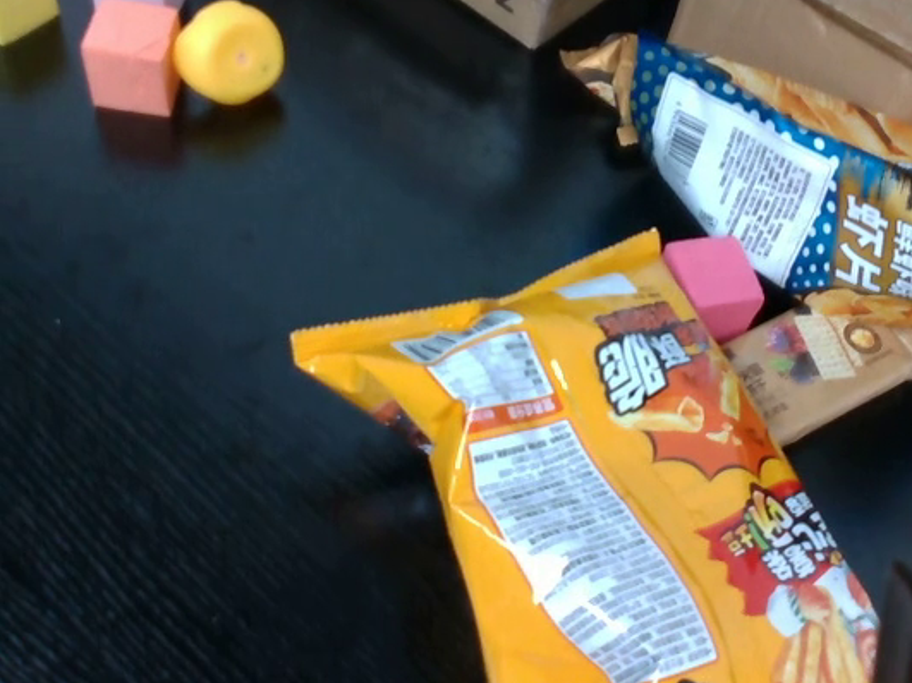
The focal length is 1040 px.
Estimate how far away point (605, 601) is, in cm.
32.6
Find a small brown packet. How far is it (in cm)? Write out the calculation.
Location: (809, 366)
Edge pixels: (817, 315), (859, 405)
Size in pixels = sqrt((859 - 817)**2 + (405 - 315)**2) = 99 px
True size ~ 4.7 cm
Distance from the camera = focal length * true size / size in pixels = 1040 * 4.7 / 99 = 49.4 cm
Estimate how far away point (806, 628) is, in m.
0.344
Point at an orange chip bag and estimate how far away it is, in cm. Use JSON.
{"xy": [663, 589], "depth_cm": 33.1}
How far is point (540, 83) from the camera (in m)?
0.540
